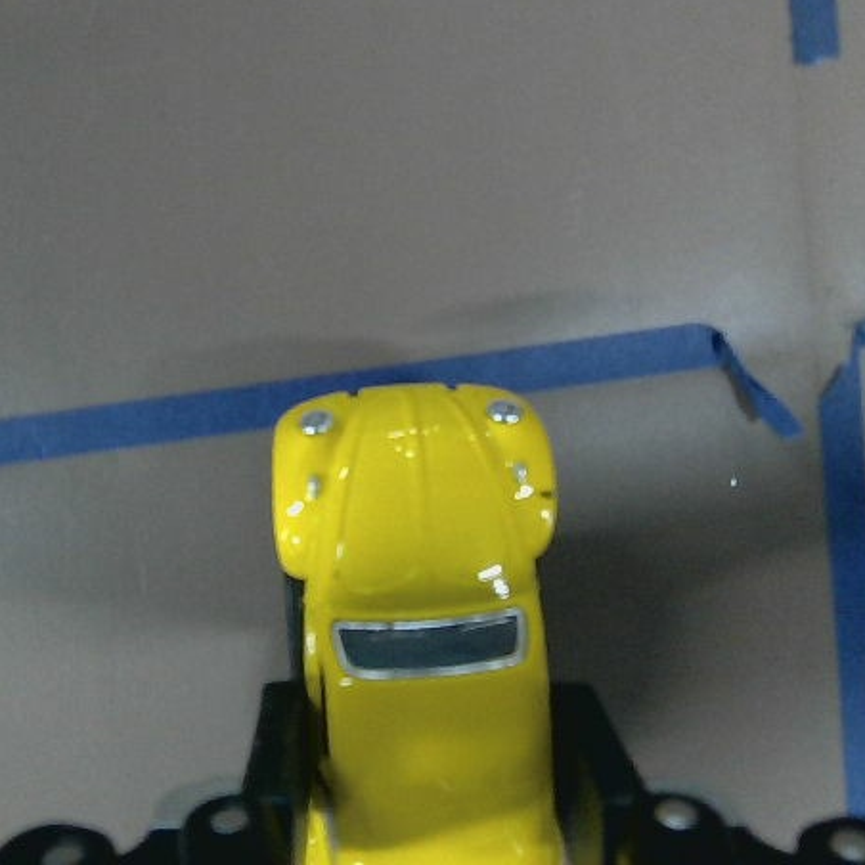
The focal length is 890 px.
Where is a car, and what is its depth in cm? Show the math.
Position in the image: (416, 500)
Edges: (301, 627), (542, 622)
Size in the image = √((542 - 301)² + (627 - 622)²) = 241 px
True size ≈ 3.8 cm
Depth = focal length × true size / size in the image = 890 × 3.8 / 241 = 14.0 cm
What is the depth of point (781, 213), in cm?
19.5
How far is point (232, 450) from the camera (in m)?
0.20
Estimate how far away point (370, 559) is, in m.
0.14
